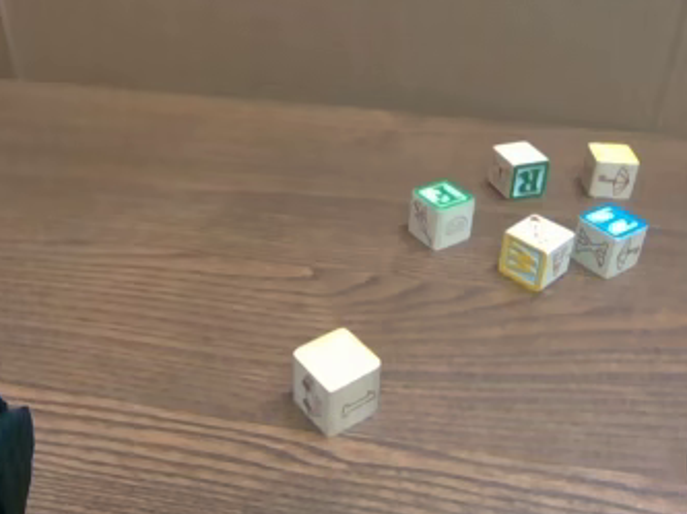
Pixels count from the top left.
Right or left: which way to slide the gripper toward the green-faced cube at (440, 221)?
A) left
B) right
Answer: B)
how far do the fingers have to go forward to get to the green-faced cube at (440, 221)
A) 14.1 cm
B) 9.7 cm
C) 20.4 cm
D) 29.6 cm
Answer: D)
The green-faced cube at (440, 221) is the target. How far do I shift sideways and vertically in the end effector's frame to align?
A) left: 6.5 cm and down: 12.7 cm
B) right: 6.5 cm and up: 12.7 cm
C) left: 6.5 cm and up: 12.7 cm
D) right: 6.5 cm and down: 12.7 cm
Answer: D)
